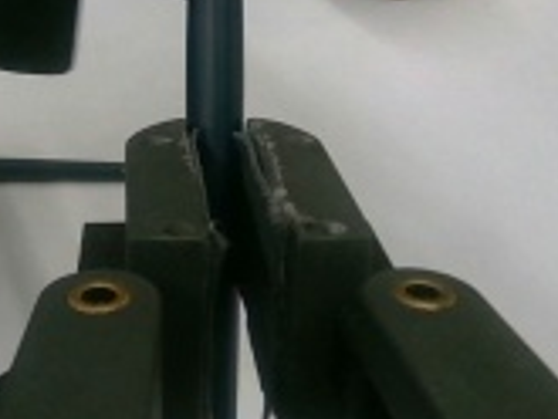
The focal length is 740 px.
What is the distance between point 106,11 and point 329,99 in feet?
0.413

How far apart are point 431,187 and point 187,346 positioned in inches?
7.89

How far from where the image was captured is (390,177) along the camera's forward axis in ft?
0.890

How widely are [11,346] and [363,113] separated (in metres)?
0.159

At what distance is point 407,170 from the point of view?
0.898 ft

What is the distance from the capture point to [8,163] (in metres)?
0.270

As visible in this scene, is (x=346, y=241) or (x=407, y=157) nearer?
(x=346, y=241)

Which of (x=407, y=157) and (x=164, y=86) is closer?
(x=407, y=157)

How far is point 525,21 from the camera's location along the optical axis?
1.098 feet

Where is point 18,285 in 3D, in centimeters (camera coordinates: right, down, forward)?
(-8.7, 2.6, 23.6)

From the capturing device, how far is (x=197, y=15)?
0.358 ft

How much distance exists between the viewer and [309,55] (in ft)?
1.057

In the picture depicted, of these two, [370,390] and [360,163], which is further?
[360,163]

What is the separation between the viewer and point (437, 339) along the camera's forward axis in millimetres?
71

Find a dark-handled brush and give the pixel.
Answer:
(218,21)

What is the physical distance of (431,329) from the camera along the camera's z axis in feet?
0.238

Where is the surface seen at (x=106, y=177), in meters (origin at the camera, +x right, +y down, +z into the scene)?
(-0.065, -0.012, 0.271)
